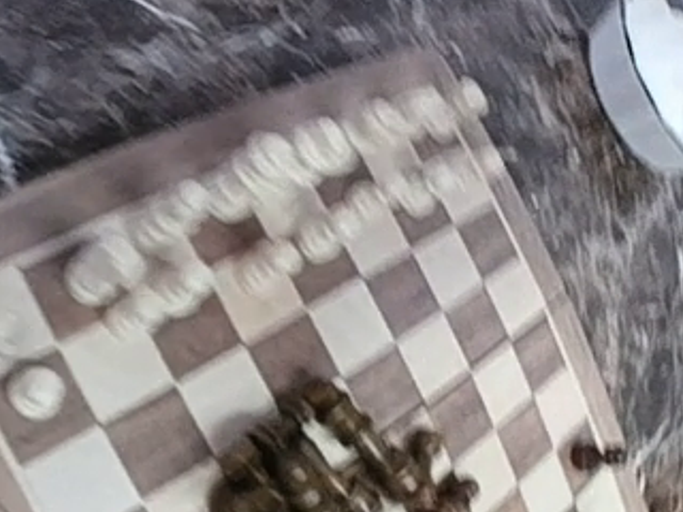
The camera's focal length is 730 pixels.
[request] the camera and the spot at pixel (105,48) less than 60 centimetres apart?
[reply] yes
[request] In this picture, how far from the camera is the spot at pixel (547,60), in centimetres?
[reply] roughly 46.0 centimetres
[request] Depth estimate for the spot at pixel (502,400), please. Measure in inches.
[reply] roughly 12.8 inches
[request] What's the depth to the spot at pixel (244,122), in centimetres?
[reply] roughly 29.0 centimetres
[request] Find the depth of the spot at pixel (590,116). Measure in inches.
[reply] roughly 18.5 inches
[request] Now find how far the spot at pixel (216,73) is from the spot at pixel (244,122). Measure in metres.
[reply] roughly 0.044 metres
